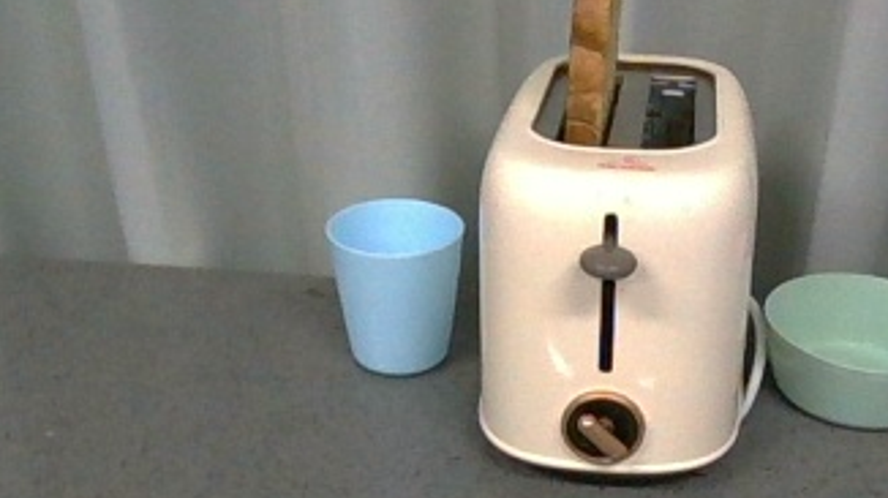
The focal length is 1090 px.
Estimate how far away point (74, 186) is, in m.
0.762
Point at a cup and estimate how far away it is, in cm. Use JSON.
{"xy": [388, 327], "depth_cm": 62.0}
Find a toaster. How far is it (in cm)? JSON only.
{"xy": [625, 352], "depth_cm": 49.9}
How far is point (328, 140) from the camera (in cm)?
70.4
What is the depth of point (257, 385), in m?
0.634
